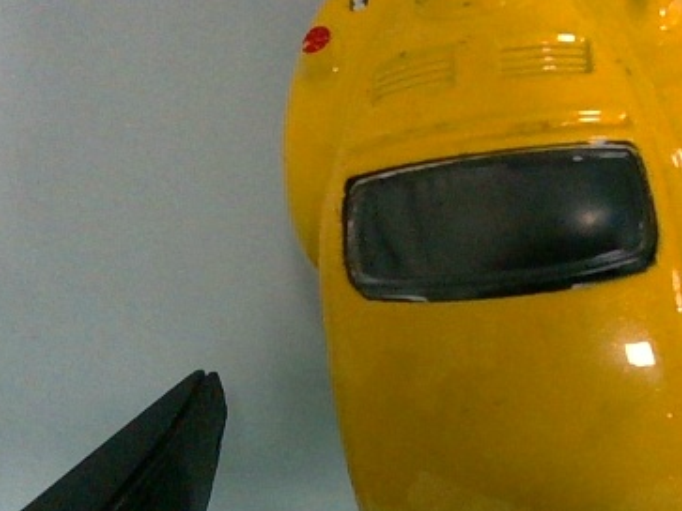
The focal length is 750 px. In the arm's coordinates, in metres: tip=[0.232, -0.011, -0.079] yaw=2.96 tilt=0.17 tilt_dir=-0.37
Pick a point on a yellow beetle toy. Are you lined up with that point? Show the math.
Yellow beetle toy: at (528, 378)
Spot straight below the gripper: (510, 377)
Gap right in the picture: about 0.003 m
Gap up in the picture: about 0.025 m
Picture right, in the arm's axes = (cos(yaw), sin(yaw)) = (cos(2.96), sin(2.96)) = (-0.984, 0.181)
Picture up, in the arm's axes = (-sin(yaw), cos(yaw)) = (-0.181, -0.984)
Move = gap right * picture right + gap up * picture up = 0.003 * (-0.984, 0.181) + 0.025 * (-0.181, -0.984) = (-0.007, -0.024) m
Target = tip + move = (0.232, -0.011) + (-0.007, -0.024) = (0.225, -0.035) m
Length of the move = sqrt((-0.007)^2 + (-0.024)^2) = 0.025 m
Lined up (within 0.02 m)? 0.025 >= 0.02, so no
